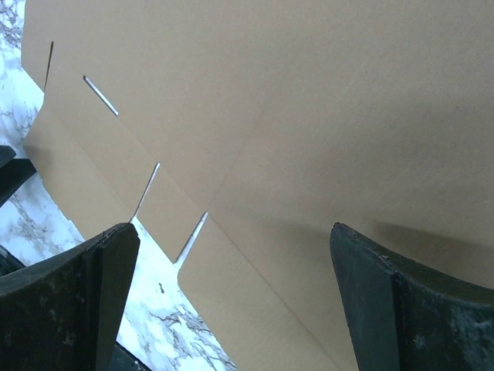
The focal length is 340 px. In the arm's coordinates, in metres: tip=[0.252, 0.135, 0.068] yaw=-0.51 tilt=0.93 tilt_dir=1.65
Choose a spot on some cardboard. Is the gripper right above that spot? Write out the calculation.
Cardboard: at (368, 115)
Where the gripper would land: (293, 209)
Offset right in the image: about 0.042 m
Offset up in the image: about 0.051 m
Image right, in the arm's axes = (cos(yaw), sin(yaw)) = (cos(-0.51), sin(-0.51)) = (0.873, -0.488)
Image up, in the arm's axes = (-sin(yaw), cos(yaw)) = (0.488, 0.873)
Move = offset right * image right + offset up * image up = 0.042 * (0.873, -0.488) + 0.051 * (0.488, 0.873) = (0.062, 0.024) m
Target = tip + move = (0.252, 0.135) + (0.062, 0.024) = (0.314, 0.159) m
Distance to move = sqrt(0.062^2 + 0.024^2) = 0.066 m
Lined up (within 0.02 m)? 0.066 >= 0.02, so no
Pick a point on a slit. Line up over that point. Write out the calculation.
Slit: at (96, 89)
Where the gripper would land: (293, 209)
Offset right in the image: about -0.195 m
Offset up in the image: about 0.086 m
Image right, in the arm's axes = (cos(yaw), sin(yaw)) = (cos(-0.51), sin(-0.51)) = (0.873, -0.488)
Image up, in the arm's axes = (-sin(yaw), cos(yaw)) = (0.488, 0.873)
Move = offset right * image right + offset up * image up = -0.195 * (0.873, -0.488) + 0.086 * (0.488, 0.873) = (-0.128, 0.170) m
Target = tip + move = (0.252, 0.135) + (-0.128, 0.170) = (0.124, 0.305) m
Distance to move = sqrt((-0.128)^2 + 0.170^2) = 0.213 m
Lined up before moving (within 0.02 m)? 0.213 >= 0.02, so no
